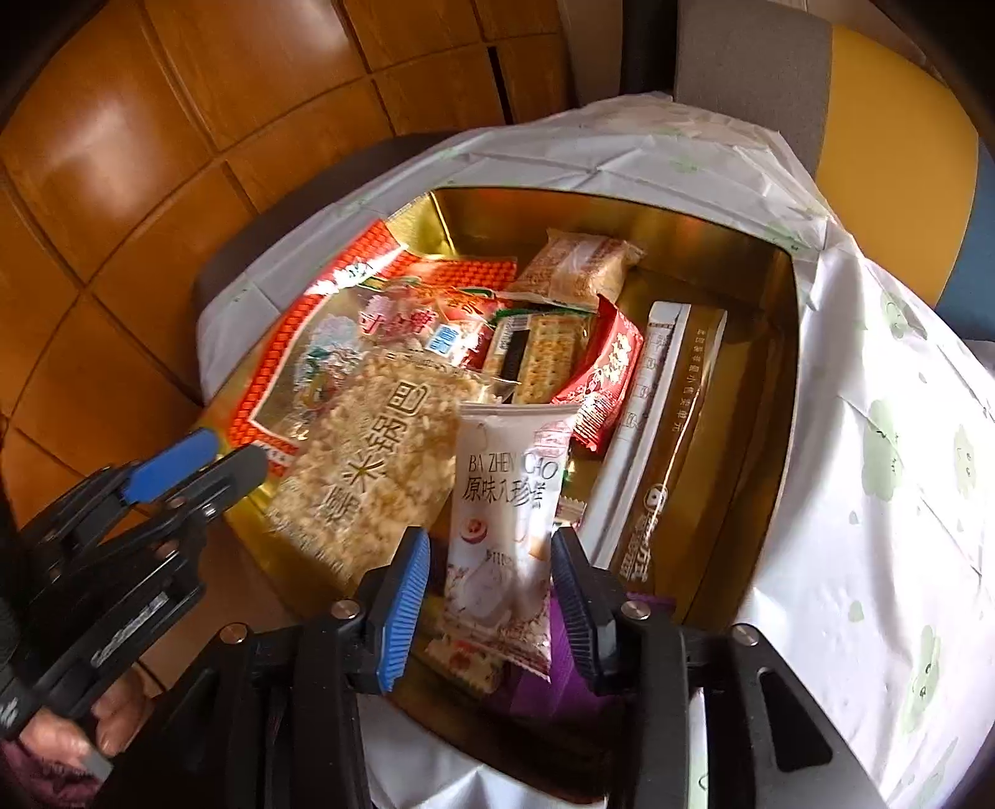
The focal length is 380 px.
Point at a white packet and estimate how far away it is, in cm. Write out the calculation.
Position in the image: (504, 498)
Endpoints: (450, 527), (550, 538)
Apparent size = sqrt((550 - 450)^2 + (538 - 527)^2) = 101 px
Real size ≈ 3.2 cm
Depth = focal length * real size / apparent size = 380 * 3.2 / 101 = 12.0 cm
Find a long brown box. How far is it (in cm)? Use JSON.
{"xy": [671, 424], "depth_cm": 14.9}
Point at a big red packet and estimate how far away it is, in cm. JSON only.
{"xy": [298, 349], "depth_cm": 21.6}
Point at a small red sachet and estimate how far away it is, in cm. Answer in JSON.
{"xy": [609, 374], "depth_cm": 16.2}
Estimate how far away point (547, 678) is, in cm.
10.2
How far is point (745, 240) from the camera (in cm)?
16.3
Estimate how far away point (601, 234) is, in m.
0.228
